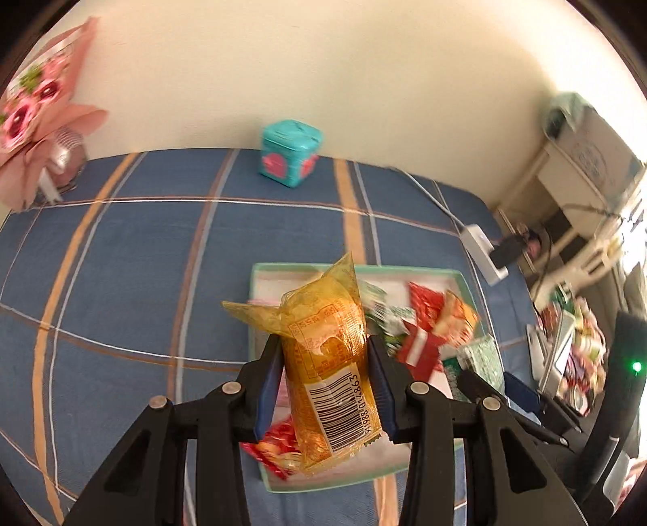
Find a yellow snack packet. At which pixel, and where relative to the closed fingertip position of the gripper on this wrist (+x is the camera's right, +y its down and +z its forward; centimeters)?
(327, 364), offset (0.2, 0.1, -3.4)

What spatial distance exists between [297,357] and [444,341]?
20.4 cm

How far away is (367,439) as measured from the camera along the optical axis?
97 mm

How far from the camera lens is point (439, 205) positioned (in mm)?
454

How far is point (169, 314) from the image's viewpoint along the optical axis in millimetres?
236

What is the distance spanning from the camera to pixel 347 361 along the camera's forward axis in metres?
0.099

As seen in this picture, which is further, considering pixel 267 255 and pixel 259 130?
pixel 259 130

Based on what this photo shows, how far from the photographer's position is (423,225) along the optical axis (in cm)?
40.5

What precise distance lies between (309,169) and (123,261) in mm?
318

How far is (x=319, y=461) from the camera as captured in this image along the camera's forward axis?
0.092 m

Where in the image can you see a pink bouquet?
(28, 121)

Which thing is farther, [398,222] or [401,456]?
[398,222]

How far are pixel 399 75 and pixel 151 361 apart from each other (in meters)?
0.552

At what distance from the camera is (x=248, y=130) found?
0.385m

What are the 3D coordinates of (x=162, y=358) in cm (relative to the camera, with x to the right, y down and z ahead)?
(-16.7, 8.5, 21.0)

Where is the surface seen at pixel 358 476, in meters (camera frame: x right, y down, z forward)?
(0.035, 0.193, 0.182)

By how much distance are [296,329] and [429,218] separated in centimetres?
40.8

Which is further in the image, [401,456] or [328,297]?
[401,456]

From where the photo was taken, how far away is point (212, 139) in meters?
0.387

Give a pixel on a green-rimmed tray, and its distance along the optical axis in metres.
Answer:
[428, 270], 0.318 metres
